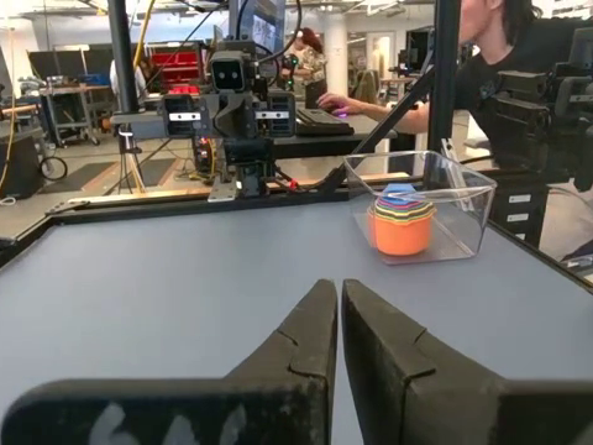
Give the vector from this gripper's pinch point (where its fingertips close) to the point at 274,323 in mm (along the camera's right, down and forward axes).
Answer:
(-34, 84, 303)

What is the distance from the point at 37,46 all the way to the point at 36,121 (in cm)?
88.5

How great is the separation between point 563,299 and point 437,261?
14.6cm

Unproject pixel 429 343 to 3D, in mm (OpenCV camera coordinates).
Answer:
(23, 21, 69)

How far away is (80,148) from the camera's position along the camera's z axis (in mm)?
5630

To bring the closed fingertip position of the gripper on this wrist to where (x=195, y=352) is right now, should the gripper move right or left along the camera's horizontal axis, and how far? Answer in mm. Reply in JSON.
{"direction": "left", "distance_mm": 106}

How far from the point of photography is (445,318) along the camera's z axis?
15.74 inches

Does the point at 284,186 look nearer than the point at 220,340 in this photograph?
No

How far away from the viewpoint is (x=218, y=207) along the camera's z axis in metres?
0.764

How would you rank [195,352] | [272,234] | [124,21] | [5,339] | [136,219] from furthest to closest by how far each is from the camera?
[124,21] → [136,219] → [272,234] → [5,339] → [195,352]

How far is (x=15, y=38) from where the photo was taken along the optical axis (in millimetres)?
4644

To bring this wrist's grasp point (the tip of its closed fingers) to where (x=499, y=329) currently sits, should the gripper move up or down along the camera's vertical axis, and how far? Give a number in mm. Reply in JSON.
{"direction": "down", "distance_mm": 82}

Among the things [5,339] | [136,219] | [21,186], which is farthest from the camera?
[21,186]

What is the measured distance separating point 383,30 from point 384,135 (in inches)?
173.47

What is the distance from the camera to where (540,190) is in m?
0.816

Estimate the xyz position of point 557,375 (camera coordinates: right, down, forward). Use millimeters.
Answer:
(212, 124, 317)

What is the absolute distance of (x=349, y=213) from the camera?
2.338 feet

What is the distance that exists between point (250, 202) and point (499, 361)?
526 mm

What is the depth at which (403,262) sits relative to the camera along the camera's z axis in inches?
20.43

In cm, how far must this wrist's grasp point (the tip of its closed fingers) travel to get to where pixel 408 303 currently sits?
34.4

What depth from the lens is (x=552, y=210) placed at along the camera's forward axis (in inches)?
34.97

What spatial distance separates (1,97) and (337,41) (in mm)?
3892

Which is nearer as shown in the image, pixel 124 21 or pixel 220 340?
pixel 220 340

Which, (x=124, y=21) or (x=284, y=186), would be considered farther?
(x=124, y=21)

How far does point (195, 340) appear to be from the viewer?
15.38 inches

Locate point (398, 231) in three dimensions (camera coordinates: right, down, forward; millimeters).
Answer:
(128, 12, 501)

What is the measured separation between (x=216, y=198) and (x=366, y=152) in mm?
302
